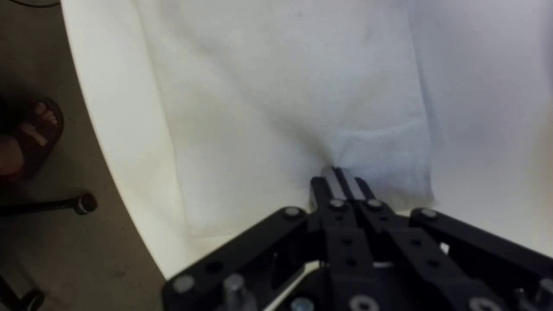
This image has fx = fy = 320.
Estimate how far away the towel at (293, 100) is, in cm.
18.4
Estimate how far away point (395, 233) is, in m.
0.10
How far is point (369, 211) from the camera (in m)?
0.13
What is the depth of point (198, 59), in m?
0.18
